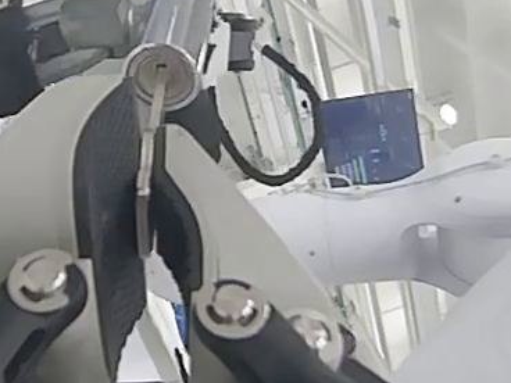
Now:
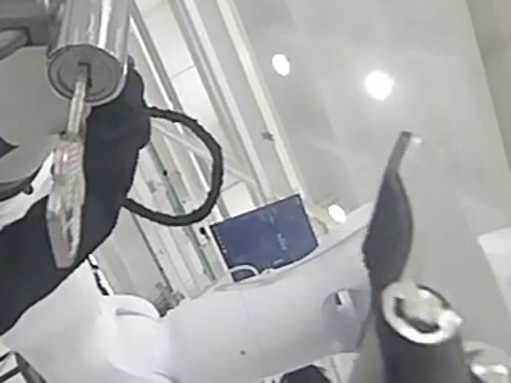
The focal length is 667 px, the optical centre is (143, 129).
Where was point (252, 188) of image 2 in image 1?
[365, 71]
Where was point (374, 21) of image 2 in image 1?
out of view
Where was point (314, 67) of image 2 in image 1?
out of view
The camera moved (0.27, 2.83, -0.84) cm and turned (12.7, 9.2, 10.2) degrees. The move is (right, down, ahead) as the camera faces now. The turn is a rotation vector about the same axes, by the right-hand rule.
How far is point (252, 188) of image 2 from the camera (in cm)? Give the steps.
Same point in image 1: (365, 71)
Lens distortion: small
Corrected for the turn = (365, 71) rotated by (-12.7, -9.2, -10.2) degrees = (251, 191)
Shift in y = 191 - 188 = 3 px, too small to triangulate
Depth ≈ 615.8 cm
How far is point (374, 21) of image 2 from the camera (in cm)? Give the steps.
Same point in image 1: out of view, so can't triangulate
Depth ≈ 529.8 cm
